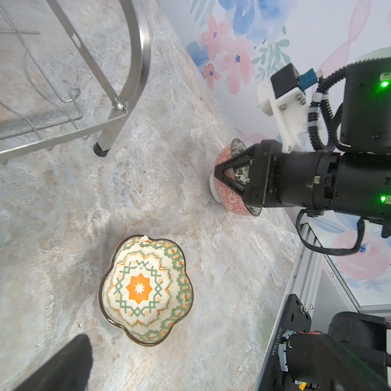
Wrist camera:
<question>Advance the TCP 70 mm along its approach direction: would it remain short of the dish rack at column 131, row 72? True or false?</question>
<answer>True.</answer>
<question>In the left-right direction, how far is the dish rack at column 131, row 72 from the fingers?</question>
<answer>Maybe 6.1 cm to the left.</answer>
